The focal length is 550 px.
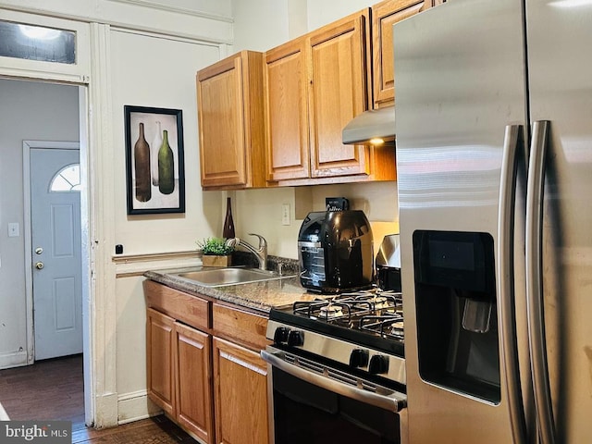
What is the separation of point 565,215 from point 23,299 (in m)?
4.56

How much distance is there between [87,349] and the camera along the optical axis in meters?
3.31

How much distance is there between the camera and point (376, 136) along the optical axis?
1.89m

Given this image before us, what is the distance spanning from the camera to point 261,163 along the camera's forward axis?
2896mm

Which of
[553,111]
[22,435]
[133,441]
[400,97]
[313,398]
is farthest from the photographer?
[133,441]

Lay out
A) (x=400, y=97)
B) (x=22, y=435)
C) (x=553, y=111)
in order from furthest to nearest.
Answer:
1. (x=22, y=435)
2. (x=400, y=97)
3. (x=553, y=111)

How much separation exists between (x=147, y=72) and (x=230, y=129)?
81cm

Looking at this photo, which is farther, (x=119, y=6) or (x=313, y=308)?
(x=119, y=6)

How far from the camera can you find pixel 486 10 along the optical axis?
3.94 feet

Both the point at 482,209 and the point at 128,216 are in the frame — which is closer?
the point at 482,209

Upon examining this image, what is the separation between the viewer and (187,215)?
3.59 meters

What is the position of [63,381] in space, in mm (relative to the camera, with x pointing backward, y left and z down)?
(-4156, 1764, 1210)

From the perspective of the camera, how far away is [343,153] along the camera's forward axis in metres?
2.31

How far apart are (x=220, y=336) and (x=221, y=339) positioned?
0.05ft

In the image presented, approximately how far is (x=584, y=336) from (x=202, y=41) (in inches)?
124

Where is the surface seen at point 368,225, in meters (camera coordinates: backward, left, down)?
(-2.41, -0.32, 0.01)

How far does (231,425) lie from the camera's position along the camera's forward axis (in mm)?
2445

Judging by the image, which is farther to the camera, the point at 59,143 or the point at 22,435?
the point at 59,143

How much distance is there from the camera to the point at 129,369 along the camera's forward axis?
11.1 feet

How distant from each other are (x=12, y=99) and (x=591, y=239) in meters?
4.72

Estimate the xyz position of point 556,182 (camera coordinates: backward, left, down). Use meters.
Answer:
(-1.08, -0.51, -0.08)

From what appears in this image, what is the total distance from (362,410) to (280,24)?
7.58 feet

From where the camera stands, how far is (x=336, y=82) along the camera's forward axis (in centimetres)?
233
